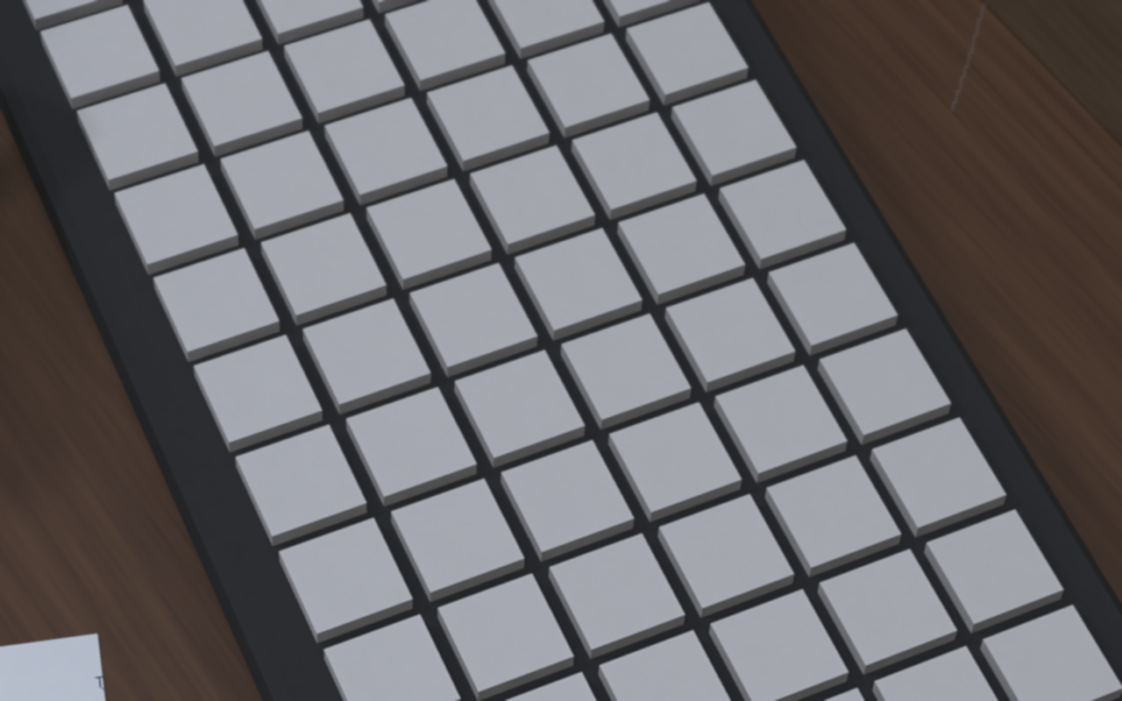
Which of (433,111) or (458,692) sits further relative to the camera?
(433,111)

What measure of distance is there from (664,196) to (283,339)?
0.233ft

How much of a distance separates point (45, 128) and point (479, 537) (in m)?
0.112

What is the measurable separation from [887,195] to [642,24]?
53 millimetres

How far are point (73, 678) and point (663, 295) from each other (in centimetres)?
11.5

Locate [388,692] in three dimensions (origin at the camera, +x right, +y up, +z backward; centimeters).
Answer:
(-2.6, -5.2, -50.6)

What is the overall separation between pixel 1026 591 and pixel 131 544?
144 millimetres

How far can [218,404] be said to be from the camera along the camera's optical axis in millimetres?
535

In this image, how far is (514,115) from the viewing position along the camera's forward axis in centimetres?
57.0

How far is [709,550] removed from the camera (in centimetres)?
52.3

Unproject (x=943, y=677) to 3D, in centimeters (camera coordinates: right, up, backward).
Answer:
(5.9, -5.1, -51.1)

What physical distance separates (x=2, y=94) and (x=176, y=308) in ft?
0.197

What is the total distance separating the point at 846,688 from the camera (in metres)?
0.513

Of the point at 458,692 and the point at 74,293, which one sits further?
the point at 74,293

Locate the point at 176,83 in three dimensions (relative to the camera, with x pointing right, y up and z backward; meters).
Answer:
(-0.067, 0.046, -0.575)

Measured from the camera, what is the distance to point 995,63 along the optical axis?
23.74 inches

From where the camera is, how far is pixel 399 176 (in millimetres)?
562

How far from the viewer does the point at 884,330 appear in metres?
0.551

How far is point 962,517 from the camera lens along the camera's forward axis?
53.1cm

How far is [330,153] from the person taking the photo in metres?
0.568
